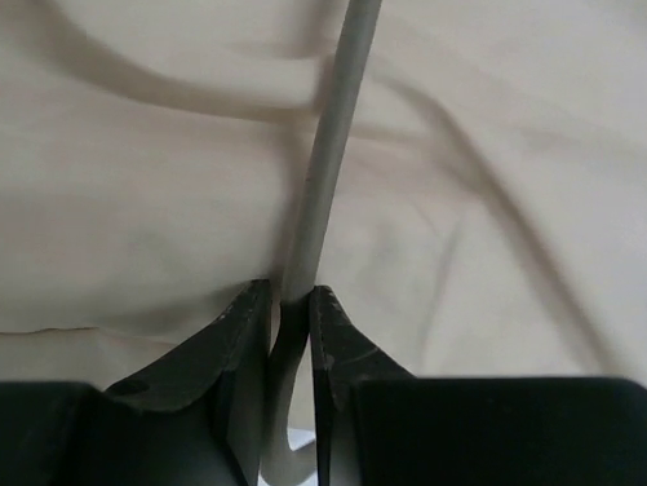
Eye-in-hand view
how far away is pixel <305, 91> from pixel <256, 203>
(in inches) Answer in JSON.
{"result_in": 1.4}
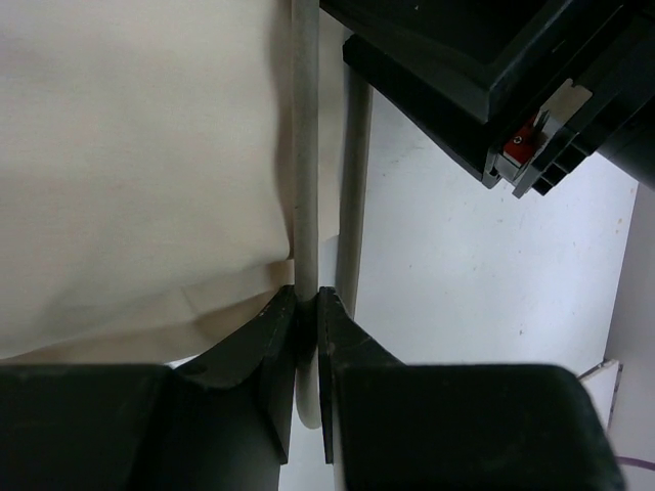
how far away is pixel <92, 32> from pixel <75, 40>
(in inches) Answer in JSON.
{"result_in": 0.2}
